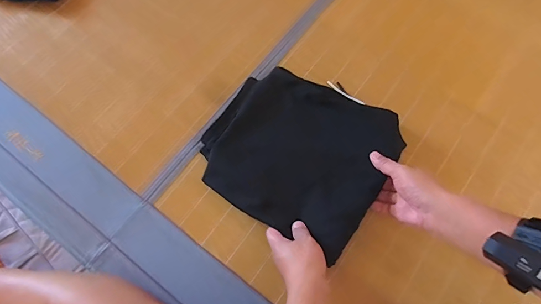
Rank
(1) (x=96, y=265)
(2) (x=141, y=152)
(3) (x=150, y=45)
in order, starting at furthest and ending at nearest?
(3) (x=150, y=45) → (2) (x=141, y=152) → (1) (x=96, y=265)

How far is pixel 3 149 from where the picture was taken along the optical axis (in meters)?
0.647

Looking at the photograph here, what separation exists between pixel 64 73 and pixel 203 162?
1.126 feet

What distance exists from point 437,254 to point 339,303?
174 millimetres

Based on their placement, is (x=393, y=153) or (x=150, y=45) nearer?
(x=393, y=153)

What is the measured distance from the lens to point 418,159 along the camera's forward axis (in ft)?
2.074

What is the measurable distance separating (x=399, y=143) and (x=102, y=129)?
0.537m

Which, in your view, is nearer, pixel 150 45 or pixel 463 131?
pixel 463 131

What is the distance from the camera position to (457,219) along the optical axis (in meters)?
0.460

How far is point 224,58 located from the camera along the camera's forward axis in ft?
2.435

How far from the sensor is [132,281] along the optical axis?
1.887ft

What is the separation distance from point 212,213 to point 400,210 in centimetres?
30.5

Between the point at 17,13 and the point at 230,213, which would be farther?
the point at 17,13

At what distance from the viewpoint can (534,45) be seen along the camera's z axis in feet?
2.439

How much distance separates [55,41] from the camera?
29.11 inches

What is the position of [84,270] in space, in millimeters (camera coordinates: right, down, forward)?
(-300, 191, 584)

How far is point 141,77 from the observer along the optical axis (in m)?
0.707

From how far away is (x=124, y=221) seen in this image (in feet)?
2.013

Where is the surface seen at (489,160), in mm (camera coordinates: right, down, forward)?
(379, 14, 626)

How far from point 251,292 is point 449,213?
31.4cm

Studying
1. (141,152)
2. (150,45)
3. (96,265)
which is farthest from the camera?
(150,45)

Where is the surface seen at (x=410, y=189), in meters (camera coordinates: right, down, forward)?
(0.195, 0.053, 0.505)

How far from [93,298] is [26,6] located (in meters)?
0.644
